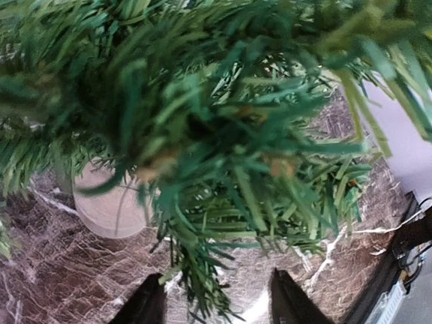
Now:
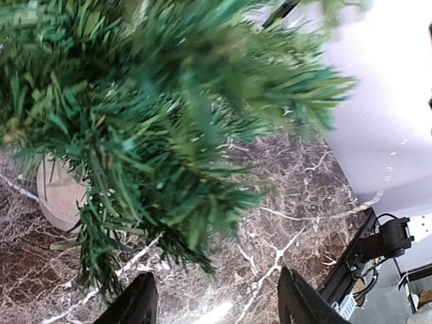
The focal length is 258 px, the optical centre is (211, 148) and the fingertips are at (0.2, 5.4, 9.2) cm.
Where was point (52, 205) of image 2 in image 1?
[95, 215]
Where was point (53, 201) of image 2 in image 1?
[96, 211]
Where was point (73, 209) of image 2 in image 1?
[120, 215]
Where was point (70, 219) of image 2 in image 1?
[118, 226]
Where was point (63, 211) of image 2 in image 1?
[109, 219]
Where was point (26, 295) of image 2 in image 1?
[73, 315]
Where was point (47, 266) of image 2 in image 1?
[93, 283]
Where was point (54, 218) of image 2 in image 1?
[100, 229]
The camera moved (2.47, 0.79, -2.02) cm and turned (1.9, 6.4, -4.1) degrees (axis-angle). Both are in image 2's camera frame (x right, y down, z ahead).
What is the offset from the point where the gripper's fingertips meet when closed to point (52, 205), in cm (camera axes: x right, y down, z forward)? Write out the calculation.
In image 1: (95, 215)
Lens distortion: too large to triangulate
Depth by eye ≈ 22.3 cm
Right of the camera ≈ -16.3 cm
Down from the camera ≈ 5.8 cm
Offset = (right, down, depth) - fingertips = (-16.3, 5.8, 22.3) - (0.2, 5.4, 9.2) = (-16.5, 0.4, 13.1) cm
Would closing now pinch that exact spot? no
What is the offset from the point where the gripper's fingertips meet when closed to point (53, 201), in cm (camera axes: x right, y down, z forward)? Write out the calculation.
In image 1: (96, 211)
Lens distortion: too large to triangulate
Depth by eye ≈ 22.5 cm
Right of the camera ≈ -16.2 cm
Down from the camera ≈ 5.4 cm
Offset = (right, down, depth) - fingertips = (-16.2, 5.4, 22.5) - (0.2, 5.4, 9.2) = (-16.4, 0.0, 13.3) cm
Would closing now pinch that exact spot? no
